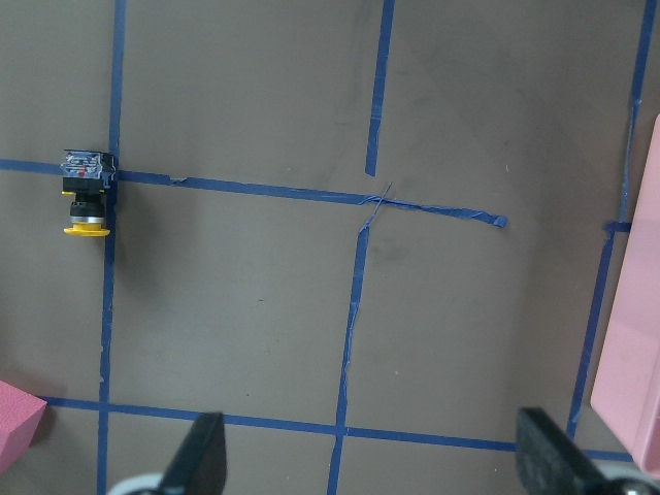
The scene depth at pixel <291, 149> is 44.6 centimetres.
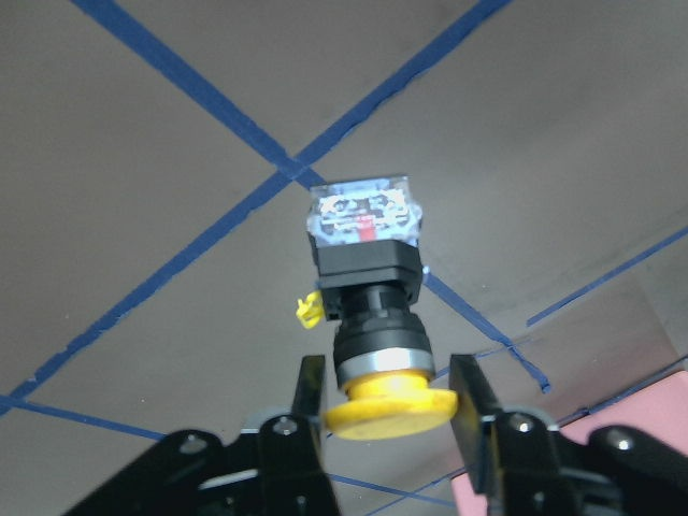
The scene depth at pixel <420, 424> is 13.7 centimetres.
